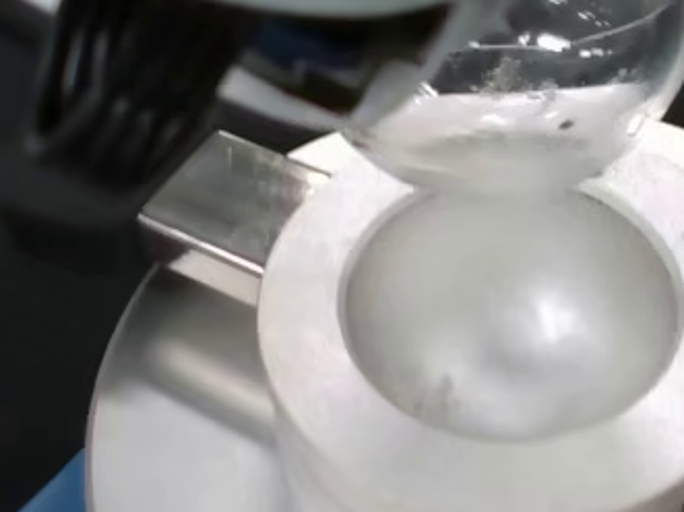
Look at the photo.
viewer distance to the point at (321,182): 9 in.
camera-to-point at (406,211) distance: 8 in.
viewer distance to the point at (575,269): 8 in.
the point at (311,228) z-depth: 8 in.
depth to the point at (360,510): 7 in.
